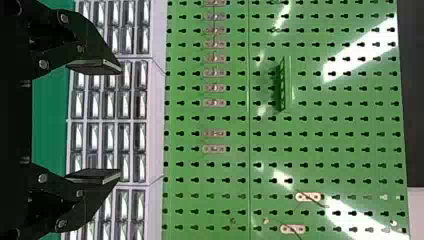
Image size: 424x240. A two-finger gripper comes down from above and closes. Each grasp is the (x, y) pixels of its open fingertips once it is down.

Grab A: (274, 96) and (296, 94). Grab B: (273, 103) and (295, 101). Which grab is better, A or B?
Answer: A

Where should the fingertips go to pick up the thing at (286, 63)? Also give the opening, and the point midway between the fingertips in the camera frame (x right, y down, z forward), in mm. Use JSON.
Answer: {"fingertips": [[276, 89], [293, 87]], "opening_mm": 54, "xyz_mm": [221, -103, 664]}

